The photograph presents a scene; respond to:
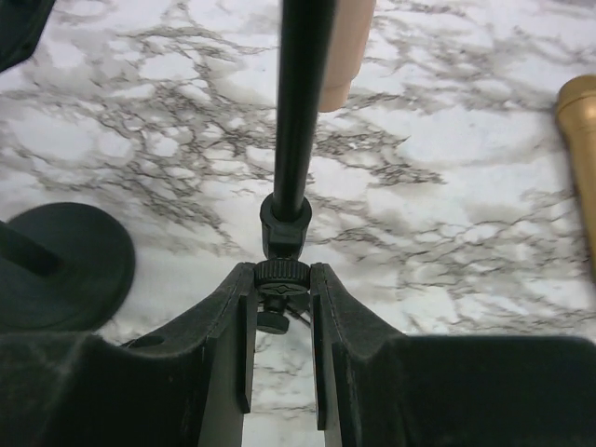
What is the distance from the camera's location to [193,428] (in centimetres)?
6.5

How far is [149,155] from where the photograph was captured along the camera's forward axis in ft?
1.056

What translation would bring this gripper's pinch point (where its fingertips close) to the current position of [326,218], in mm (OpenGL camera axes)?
(28, 26, -163)

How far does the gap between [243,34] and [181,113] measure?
4.91 inches

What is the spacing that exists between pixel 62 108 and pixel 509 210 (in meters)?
0.422

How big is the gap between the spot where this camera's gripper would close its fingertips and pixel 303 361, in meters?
0.138

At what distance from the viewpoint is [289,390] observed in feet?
0.833

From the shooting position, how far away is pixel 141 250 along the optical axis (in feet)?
0.937

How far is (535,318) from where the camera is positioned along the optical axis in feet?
0.955

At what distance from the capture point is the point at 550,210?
33.6cm

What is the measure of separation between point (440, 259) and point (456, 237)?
0.027m

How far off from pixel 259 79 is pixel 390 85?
0.137m

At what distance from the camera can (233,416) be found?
91mm

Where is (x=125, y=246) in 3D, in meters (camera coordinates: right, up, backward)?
(-0.132, -0.016, -0.274)

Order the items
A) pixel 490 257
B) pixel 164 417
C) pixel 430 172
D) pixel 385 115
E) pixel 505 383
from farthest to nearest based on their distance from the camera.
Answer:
1. pixel 385 115
2. pixel 430 172
3. pixel 490 257
4. pixel 164 417
5. pixel 505 383

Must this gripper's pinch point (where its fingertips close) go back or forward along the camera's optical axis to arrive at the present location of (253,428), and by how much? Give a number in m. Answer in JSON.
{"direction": "forward", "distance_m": 0.093}

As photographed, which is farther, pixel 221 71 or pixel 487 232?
pixel 221 71

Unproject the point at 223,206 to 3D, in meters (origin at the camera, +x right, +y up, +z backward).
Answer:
(-0.065, 0.016, -0.308)

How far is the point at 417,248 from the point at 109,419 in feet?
0.962

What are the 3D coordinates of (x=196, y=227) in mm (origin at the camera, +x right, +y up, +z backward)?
(-84, -2, -298)

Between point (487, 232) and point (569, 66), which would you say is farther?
point (569, 66)

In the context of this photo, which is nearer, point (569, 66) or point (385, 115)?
point (385, 115)

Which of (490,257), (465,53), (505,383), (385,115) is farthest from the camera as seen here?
(465,53)

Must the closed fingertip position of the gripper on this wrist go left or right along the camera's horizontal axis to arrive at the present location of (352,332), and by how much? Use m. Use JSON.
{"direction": "right", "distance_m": 0.017}

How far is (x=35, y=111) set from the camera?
33.1 cm

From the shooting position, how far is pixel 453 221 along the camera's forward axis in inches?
12.66

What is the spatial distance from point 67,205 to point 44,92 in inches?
5.39
